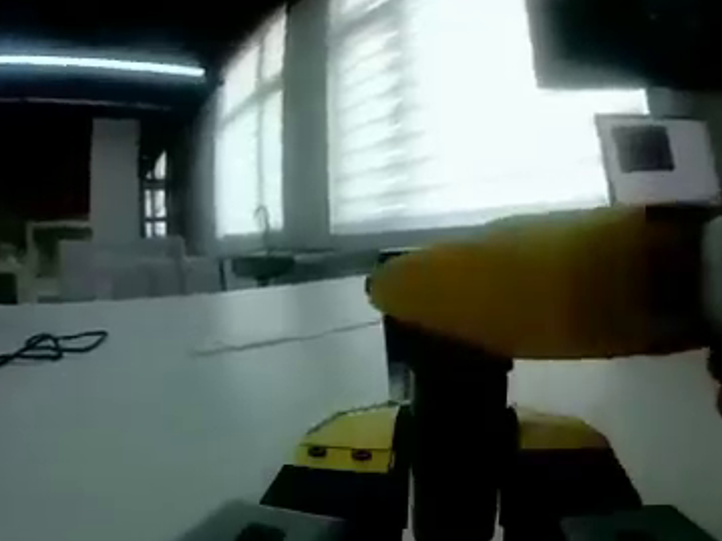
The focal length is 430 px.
- Could you tell me how far apart the spot at (x=69, y=200) and the dark bottle at (x=457, y=451) really are?
- The distance is about 524 cm.
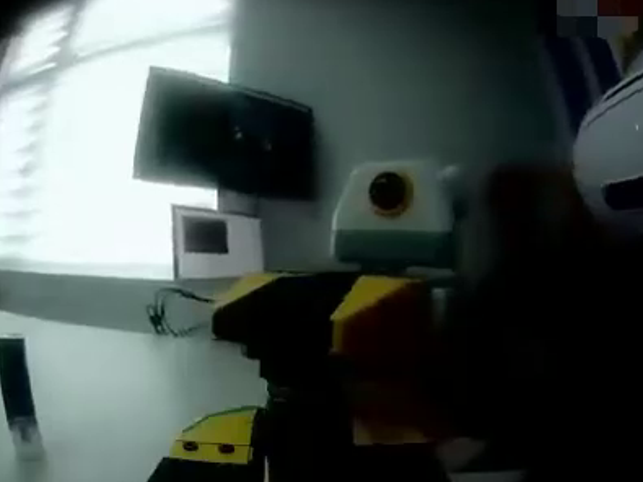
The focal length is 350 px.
- Could you tell me how far apart the spot at (x=196, y=446) and the dark slender tube at (x=17, y=396) really are?
- The distance is about 27 cm.
